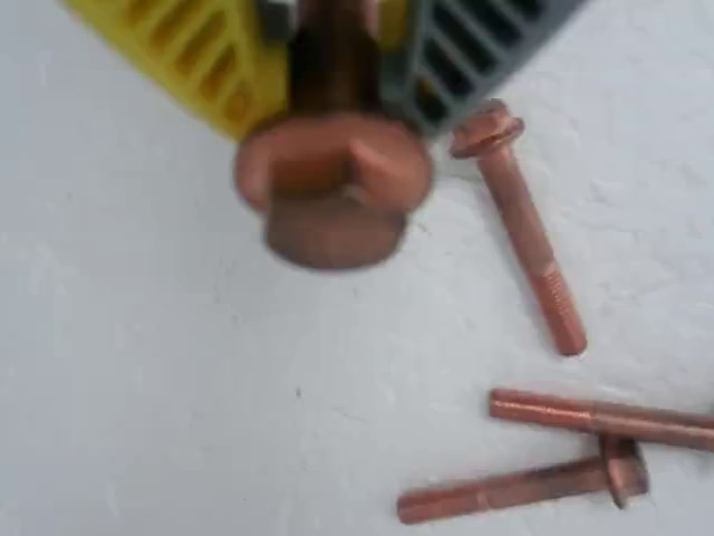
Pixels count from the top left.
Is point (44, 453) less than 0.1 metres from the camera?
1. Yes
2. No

2

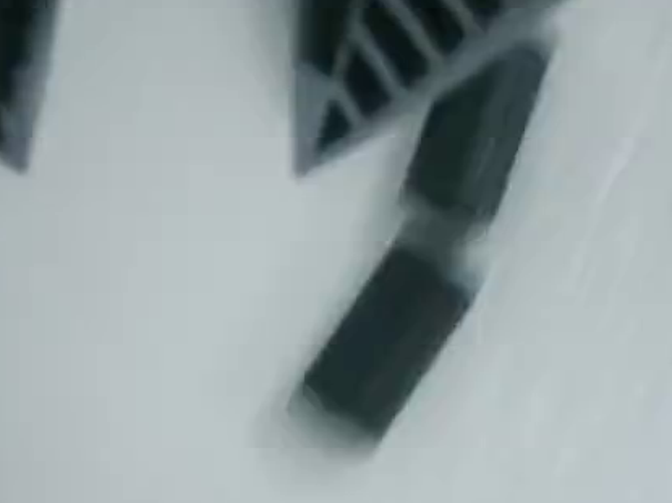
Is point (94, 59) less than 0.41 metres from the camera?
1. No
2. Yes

2

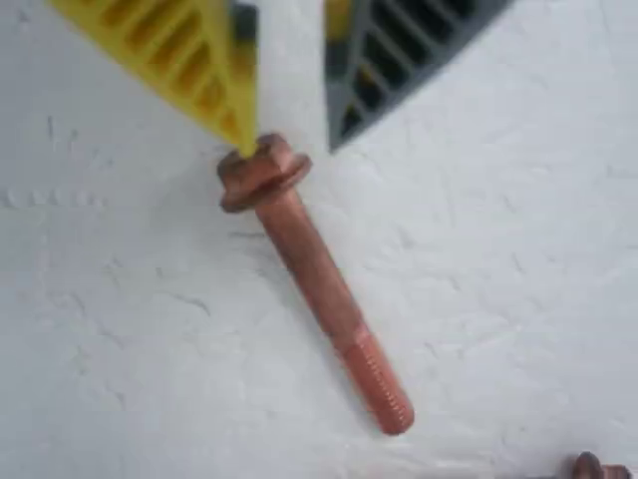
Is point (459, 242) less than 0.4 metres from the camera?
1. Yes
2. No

1

